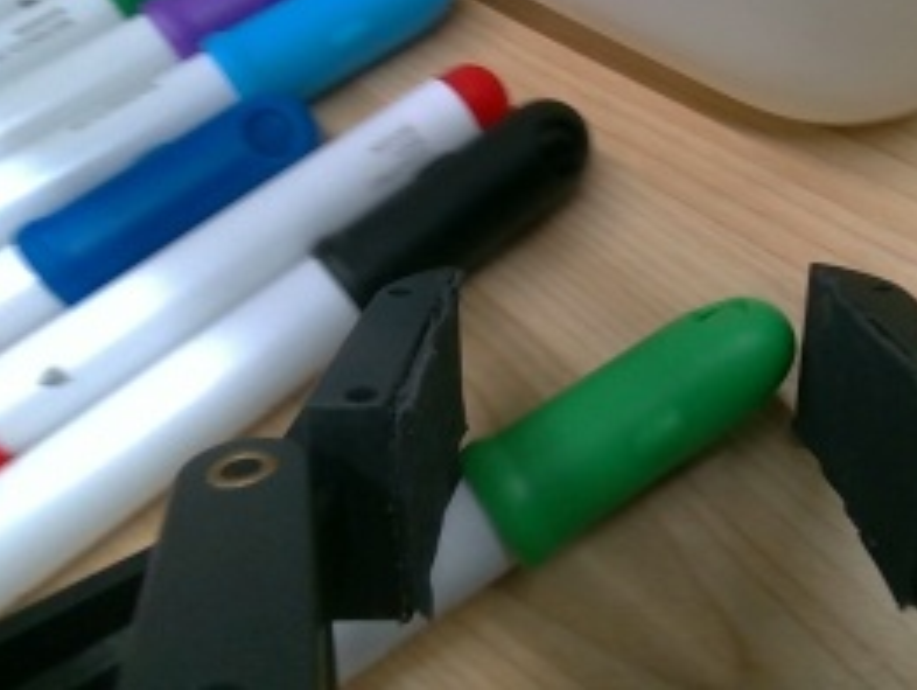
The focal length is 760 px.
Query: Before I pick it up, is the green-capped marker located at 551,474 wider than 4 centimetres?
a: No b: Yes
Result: a
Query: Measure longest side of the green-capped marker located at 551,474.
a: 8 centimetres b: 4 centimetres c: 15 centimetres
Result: b
